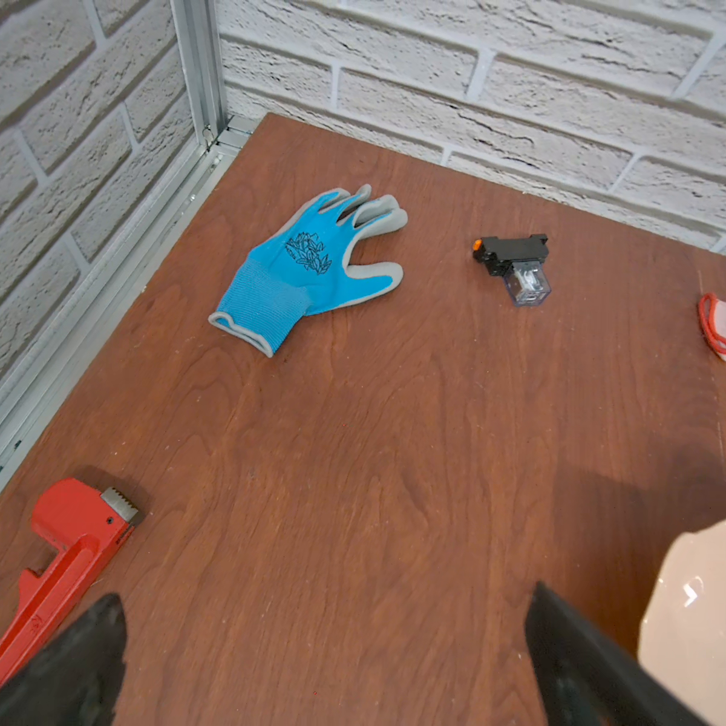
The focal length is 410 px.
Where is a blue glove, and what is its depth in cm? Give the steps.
Location: (296, 278)
Edges: (210, 323), (406, 214)
Span in pixels = √((406 - 210)² + (323 - 214)²) = 224 px
True span ≈ 22.0 cm
Distance = focal length · true span / span in pixels = 410 · 22.0 / 224 = 40.3 cm
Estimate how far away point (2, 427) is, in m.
0.33
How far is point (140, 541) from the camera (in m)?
0.27
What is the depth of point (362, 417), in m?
0.33
